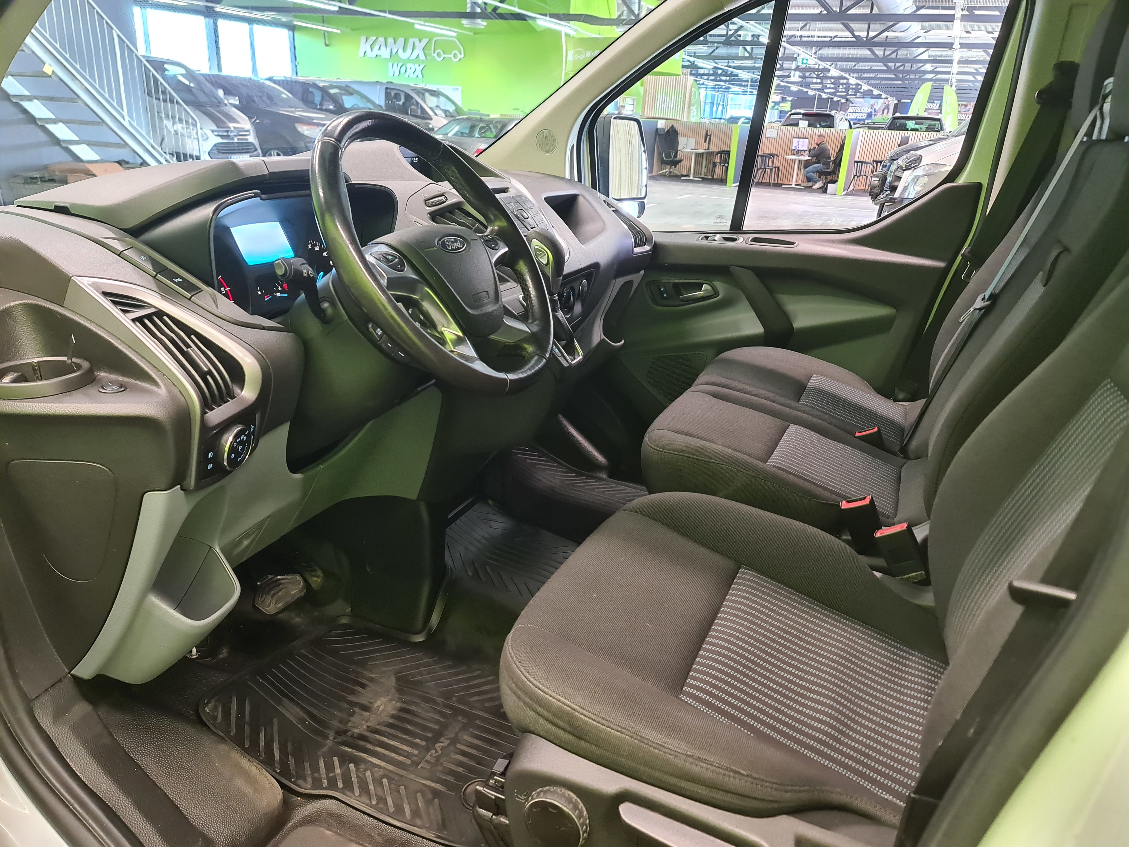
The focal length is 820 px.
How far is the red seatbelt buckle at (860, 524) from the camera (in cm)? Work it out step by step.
Opposite edges: (855, 499), (868, 554)
Actual span ≈ 8.4 cm
Apparent span = sqrt((868 - 855)^2 + (554 - 499)^2) = 57 px
Depth = focal length * actual span / apparent span = 820 * 8.4 / 57 = 120.8 cm
